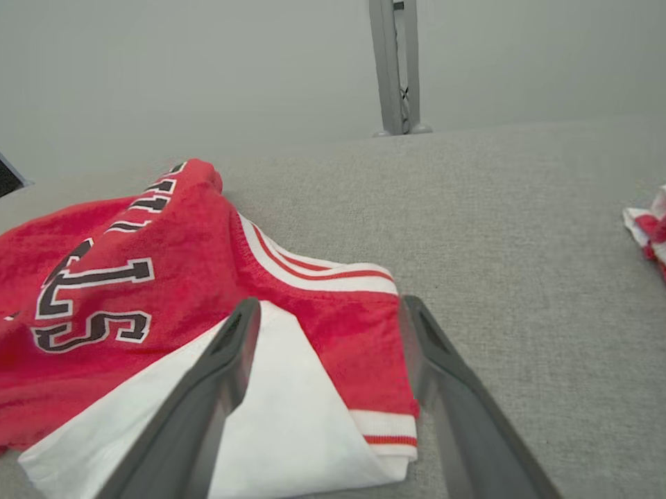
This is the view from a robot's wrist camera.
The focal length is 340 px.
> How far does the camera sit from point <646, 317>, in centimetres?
15.5 centimetres.
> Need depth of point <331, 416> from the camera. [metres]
0.136 metres.
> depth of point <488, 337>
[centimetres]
16.2 centimetres.
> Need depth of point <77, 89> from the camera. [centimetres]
64.6 centimetres.
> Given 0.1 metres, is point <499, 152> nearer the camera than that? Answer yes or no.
No.
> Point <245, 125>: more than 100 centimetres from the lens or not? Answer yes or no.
No.
